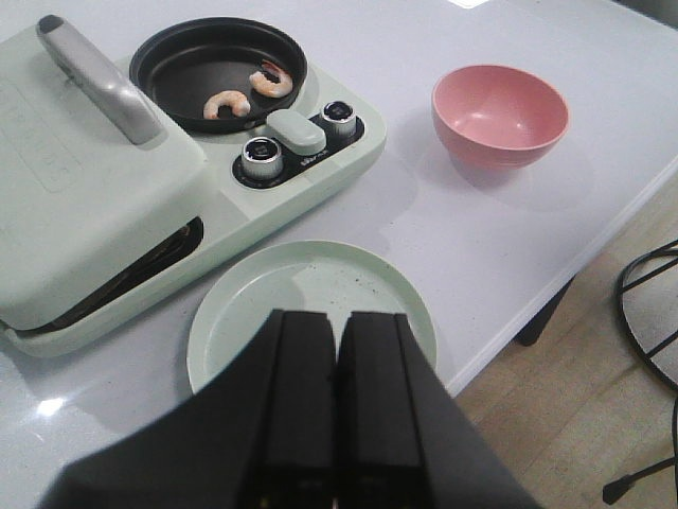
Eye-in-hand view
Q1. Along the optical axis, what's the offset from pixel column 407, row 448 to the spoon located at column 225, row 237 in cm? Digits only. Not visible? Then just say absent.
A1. absent

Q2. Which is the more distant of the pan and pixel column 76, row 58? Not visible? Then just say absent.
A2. pan

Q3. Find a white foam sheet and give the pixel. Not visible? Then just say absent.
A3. absent

